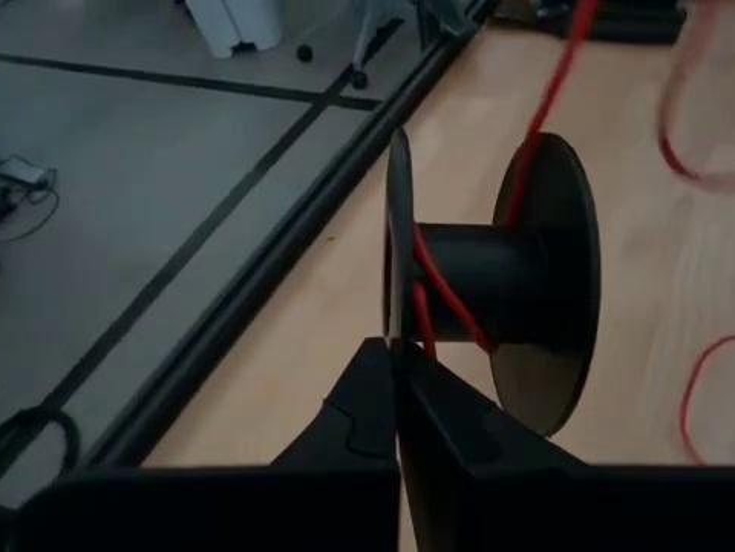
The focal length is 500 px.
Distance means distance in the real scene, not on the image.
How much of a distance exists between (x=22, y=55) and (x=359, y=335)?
3.70 m

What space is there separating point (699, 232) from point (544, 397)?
230 millimetres

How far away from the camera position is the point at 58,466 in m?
1.14

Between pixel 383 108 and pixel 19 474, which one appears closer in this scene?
pixel 383 108

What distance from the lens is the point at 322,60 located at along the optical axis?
2119mm

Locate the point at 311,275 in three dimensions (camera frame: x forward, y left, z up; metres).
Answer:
(0.326, 0.037, 0.000)

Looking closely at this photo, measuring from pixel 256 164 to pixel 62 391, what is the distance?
3.076ft

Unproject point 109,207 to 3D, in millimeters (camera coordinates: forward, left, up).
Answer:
(1779, 943, 249)

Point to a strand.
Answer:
(553,85)

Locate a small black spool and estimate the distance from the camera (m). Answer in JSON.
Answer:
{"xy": [490, 284], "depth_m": 0.124}

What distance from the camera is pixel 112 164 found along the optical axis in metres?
1.97

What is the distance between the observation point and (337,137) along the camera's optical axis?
174.6 centimetres

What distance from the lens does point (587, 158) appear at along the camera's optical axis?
34.2 cm

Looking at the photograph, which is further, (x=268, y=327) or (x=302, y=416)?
(x=268, y=327)

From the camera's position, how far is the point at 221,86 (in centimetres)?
218.0

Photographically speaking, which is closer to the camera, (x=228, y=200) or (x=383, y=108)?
(x=383, y=108)

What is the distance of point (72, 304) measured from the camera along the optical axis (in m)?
1.50

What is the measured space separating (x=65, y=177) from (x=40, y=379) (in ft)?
3.32

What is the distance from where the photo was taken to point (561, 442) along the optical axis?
0.751 ft
